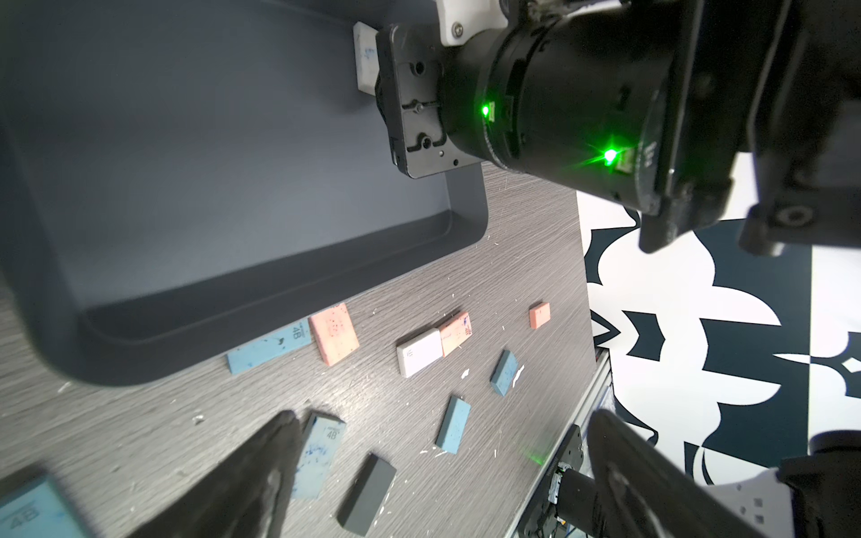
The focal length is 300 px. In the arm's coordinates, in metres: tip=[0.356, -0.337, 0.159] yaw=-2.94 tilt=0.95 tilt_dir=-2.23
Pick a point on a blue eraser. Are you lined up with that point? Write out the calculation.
Blue eraser: pixel (450, 436)
Going straight down, the gripper lands at: (279, 359)
Offset right in the picture: about 0.158 m
Offset up in the picture: about -0.092 m
Picture right, in the arm's axes = (cos(yaw), sin(yaw)) = (cos(-2.94), sin(-2.94)) = (-0.980, -0.200)
Picture up, in the arm's axes = (-sin(yaw), cos(yaw)) = (0.200, -0.980)
Move = offset right * picture right + offset up * picture up = 0.158 * (-0.980, -0.200) + (-0.092) * (0.200, -0.980) = (-0.173, 0.059) m
Target = tip + move = (0.356, -0.337) + (-0.173, 0.059) = (0.183, -0.278) m
Length of the move = sqrt((-0.173)^2 + 0.059^2) = 0.183 m
Lined up (within 0.02 m)? 0.183 >= 0.02, so no
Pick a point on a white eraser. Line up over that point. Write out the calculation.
White eraser: pixel (419, 352)
Going straight down, the gripper lands at: (279, 359)
Offset right in the picture: about 0.115 m
Offset up in the picture: about -0.011 m (as if seen from straight overhead; perspective puts the point's pixel above the landing spot)
Picture right, in the arm's axes = (cos(yaw), sin(yaw)) = (cos(-2.94), sin(-2.94)) = (-0.980, -0.200)
Picture up, in the arm's axes = (-sin(yaw), cos(yaw)) = (0.200, -0.980)
Move = offset right * picture right + offset up * picture up = 0.115 * (-0.980, -0.200) + (-0.011) * (0.200, -0.980) = (-0.115, -0.012) m
Target = tip + move = (0.356, -0.337) + (-0.115, -0.012) = (0.241, -0.349) m
Length of the move = sqrt((-0.115)^2 + (-0.012)^2) = 0.116 m
Already lined up (within 0.02 m)? 0.116 >= 0.02, so no
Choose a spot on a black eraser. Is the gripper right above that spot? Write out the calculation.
Black eraser: pixel (357, 514)
Going straight down, the gripper lands at: (279, 359)
Offset right in the picture: about 0.056 m
Offset up in the picture: about -0.111 m
Picture right, in the arm's axes = (cos(yaw), sin(yaw)) = (cos(-2.94), sin(-2.94)) = (-0.980, -0.200)
Picture up, in the arm's axes = (-sin(yaw), cos(yaw)) = (0.200, -0.980)
Move = offset right * picture right + offset up * picture up = 0.056 * (-0.980, -0.200) + (-0.111) * (0.200, -0.980) = (-0.077, 0.098) m
Target = tip + move = (0.356, -0.337) + (-0.077, 0.098) = (0.279, -0.239) m
Length of the move = sqrt((-0.077)^2 + 0.098^2) = 0.125 m
Lined up (within 0.02 m)? 0.125 >= 0.02, so no
